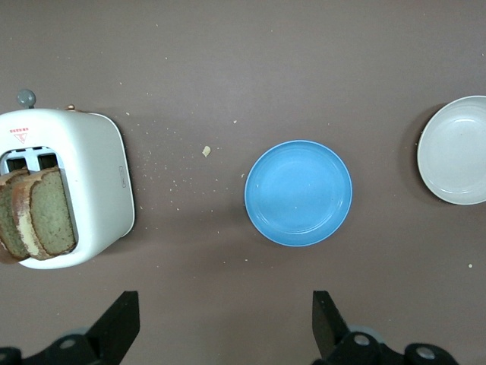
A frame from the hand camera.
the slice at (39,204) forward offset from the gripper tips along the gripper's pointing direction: 7.2 inches.
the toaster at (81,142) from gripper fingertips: 13.5 inches.
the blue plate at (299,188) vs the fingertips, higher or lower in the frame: Higher.
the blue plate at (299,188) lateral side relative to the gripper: Right.
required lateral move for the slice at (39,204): Left.
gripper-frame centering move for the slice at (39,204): 9.2 inches to the left, 0.9 inches up.
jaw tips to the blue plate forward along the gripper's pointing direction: 15.6 inches.
